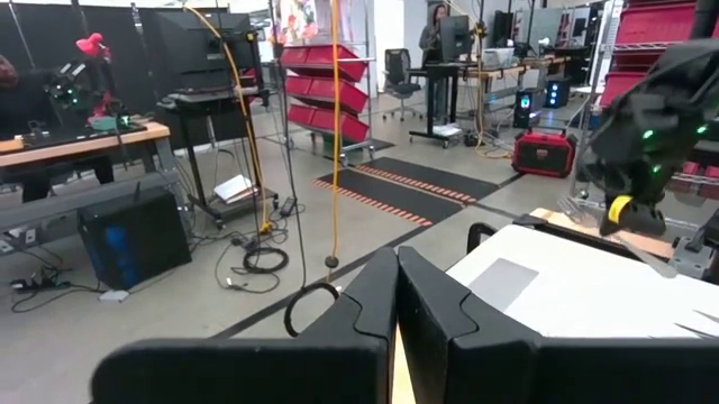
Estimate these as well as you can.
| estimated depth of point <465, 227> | 260.9 cm |
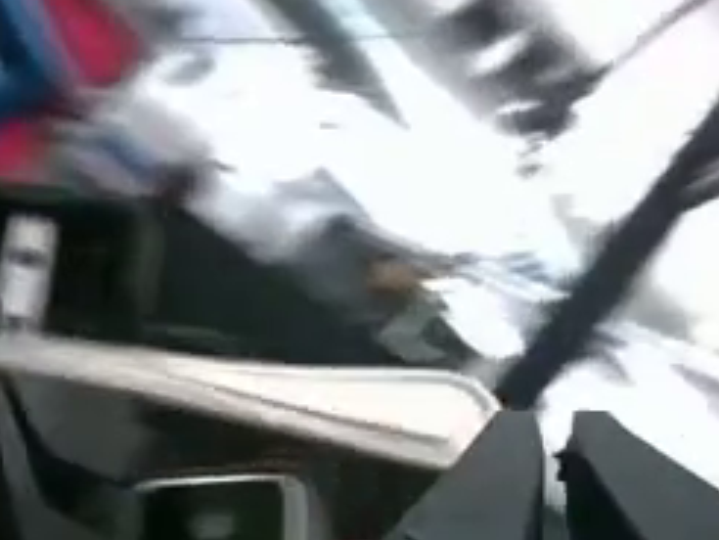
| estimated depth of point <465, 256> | 432.1 cm |
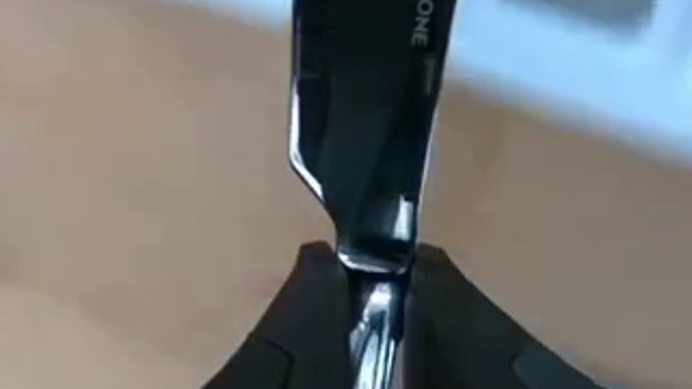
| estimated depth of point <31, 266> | 19.1 cm |
